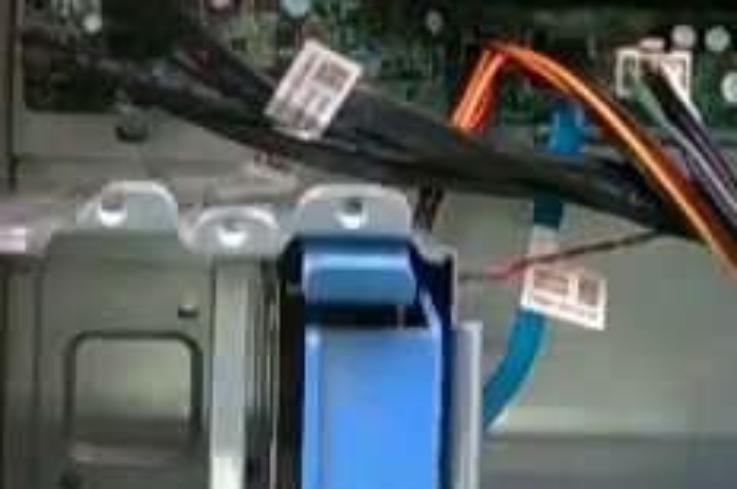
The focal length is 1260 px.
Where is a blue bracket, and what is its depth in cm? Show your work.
Location: (376, 347)
Edges: (306, 374), (443, 374)
Span in pixels = 443 − 306 = 137 px
True span ≈ 2.1 cm
Depth = focal length × true span ÷ span in pixels = 1260 × 2.1 ÷ 137 = 19.3 cm
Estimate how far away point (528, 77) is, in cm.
29.8
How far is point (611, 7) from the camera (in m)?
0.326
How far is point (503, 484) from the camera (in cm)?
34.8
